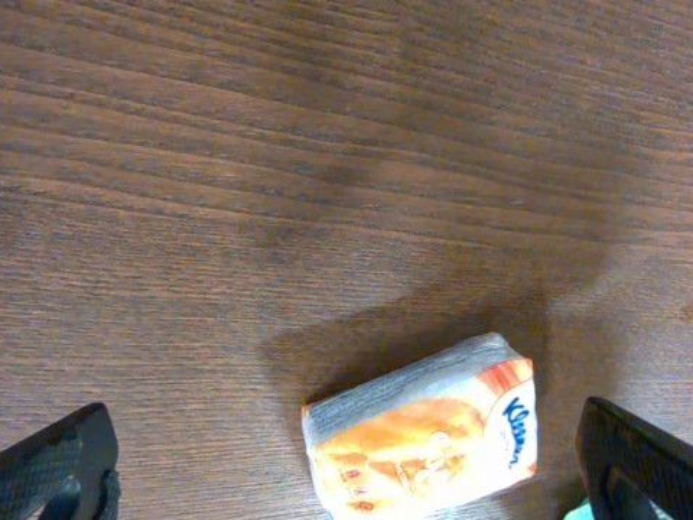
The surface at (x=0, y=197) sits 117 mm from the camera.
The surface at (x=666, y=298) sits 194 mm from the camera.
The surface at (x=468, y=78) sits 143 mm from the camera.
